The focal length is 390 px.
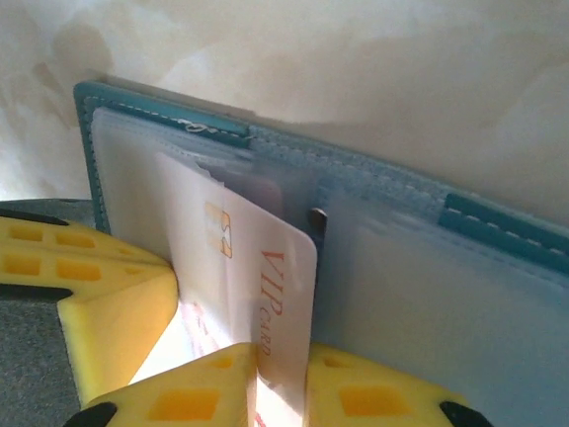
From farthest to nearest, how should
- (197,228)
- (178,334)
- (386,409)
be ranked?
(178,334), (197,228), (386,409)

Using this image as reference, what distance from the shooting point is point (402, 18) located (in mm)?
62

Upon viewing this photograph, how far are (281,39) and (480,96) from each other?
3.7cm

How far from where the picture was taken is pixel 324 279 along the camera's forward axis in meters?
0.094

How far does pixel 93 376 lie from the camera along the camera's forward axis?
86 millimetres

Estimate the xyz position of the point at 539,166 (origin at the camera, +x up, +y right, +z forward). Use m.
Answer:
(0.007, 0.040, 0.061)

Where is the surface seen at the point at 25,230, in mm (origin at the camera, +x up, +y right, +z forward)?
(-5, -71, 103)

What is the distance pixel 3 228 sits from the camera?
98 mm

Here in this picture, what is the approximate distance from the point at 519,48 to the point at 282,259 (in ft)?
0.179

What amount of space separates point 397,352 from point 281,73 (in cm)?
6.8

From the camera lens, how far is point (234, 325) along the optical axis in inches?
3.99

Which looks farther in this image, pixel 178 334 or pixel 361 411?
pixel 178 334

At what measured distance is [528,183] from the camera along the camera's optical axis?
6.3 cm

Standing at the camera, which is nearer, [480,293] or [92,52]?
[480,293]

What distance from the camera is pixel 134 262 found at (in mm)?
107

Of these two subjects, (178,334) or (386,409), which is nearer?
(386,409)

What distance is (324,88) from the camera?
74mm

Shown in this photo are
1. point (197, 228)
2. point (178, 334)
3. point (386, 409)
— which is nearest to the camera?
point (386, 409)

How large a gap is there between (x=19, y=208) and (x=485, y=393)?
14.7 cm

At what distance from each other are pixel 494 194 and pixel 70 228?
10.9 centimetres

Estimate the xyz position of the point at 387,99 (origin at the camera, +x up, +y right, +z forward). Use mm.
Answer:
(20, 18, 68)

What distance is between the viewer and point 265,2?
72 mm

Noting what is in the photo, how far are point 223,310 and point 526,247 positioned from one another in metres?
0.071
